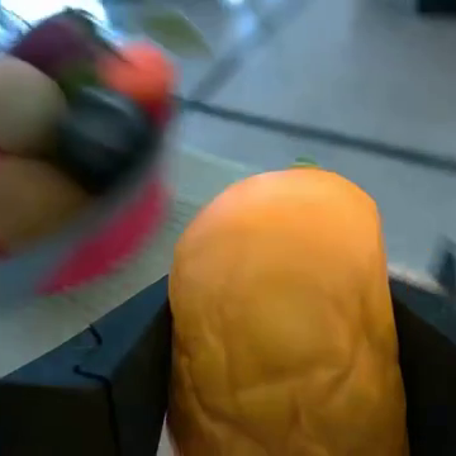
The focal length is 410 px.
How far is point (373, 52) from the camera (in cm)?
222.0
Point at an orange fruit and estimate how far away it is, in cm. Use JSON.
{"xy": [281, 304], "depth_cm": 7.5}
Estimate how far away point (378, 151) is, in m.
1.741
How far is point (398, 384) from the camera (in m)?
0.082
